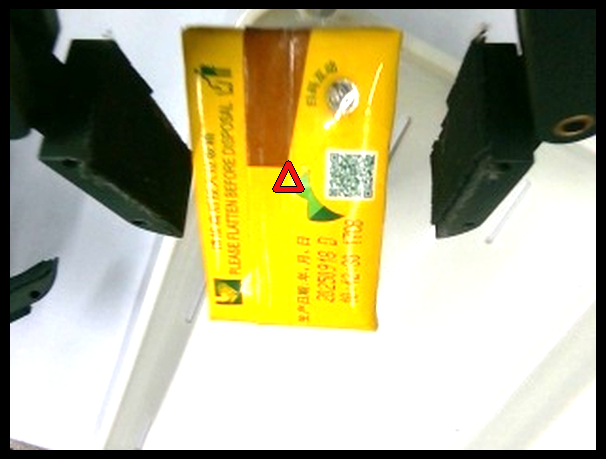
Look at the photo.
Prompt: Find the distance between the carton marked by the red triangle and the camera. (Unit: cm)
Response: The z-distance from the camera to the carton marked by the red triangle is 8.3 cm.

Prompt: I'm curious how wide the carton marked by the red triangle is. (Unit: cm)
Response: The carton marked by the red triangle measures 3.9 cm across.

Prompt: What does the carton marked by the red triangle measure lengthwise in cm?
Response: The longest side of the carton marked by the red triangle is approximately 6.2 cm.

